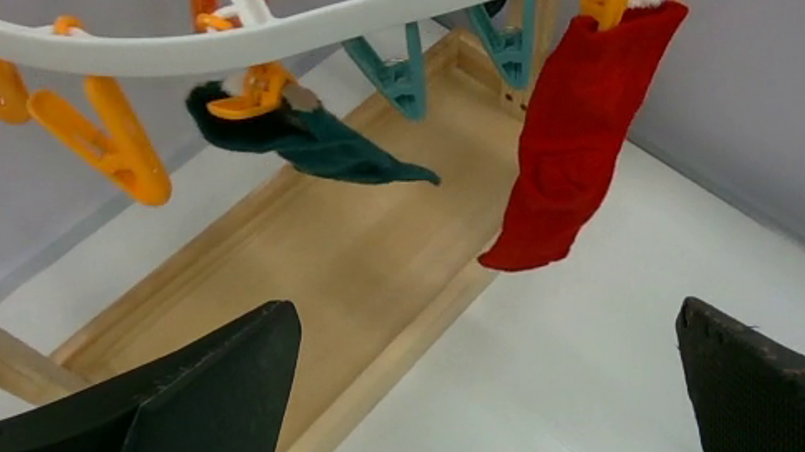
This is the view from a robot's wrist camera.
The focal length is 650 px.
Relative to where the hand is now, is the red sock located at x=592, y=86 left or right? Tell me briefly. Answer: Hmm, right.
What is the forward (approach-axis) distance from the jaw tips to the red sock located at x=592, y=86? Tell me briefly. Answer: 20.6 cm forward.
